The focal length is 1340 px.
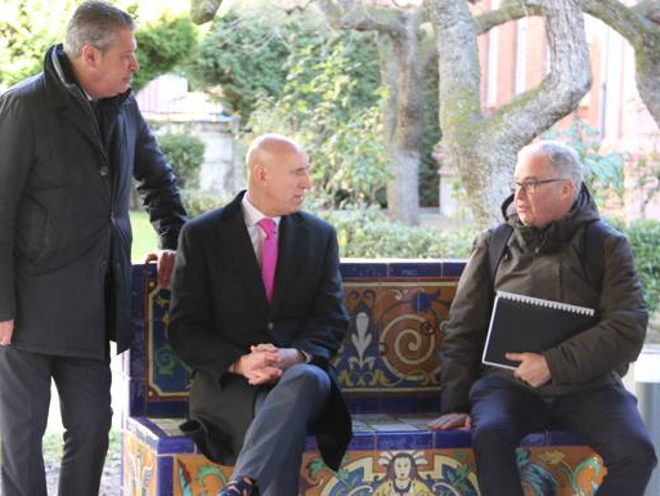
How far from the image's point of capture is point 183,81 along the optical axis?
27.0 metres

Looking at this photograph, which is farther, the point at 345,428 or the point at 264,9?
the point at 264,9

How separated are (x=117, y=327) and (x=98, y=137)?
2.14 ft

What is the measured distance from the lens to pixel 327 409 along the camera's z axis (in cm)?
461

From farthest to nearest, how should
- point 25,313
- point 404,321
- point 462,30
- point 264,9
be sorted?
1. point 264,9
2. point 462,30
3. point 404,321
4. point 25,313

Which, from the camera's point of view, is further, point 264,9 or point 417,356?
point 264,9

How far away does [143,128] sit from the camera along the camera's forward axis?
4879 millimetres

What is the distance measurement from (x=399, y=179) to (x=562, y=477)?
11.3 m

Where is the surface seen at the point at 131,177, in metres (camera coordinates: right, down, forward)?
(-0.72, -0.26, 4.85)

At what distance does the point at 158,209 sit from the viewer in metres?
5.02

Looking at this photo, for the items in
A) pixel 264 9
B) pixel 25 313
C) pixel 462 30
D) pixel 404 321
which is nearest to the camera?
pixel 25 313

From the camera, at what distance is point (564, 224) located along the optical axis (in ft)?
16.1

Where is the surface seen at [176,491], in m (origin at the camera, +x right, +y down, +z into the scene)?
(-0.53, 0.84, 4.60)

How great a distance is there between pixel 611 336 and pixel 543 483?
0.61m

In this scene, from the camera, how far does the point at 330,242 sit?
4844mm

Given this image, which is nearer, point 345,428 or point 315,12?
point 345,428

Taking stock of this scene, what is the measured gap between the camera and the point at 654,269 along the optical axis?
36.8 feet

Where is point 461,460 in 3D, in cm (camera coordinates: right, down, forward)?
(47, 77, 483)

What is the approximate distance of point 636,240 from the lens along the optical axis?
11.1 m

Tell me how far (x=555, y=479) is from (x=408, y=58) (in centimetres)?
1084

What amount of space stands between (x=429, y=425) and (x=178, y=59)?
694 centimetres

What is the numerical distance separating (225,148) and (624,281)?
18.9 m

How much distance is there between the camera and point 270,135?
4.86 metres
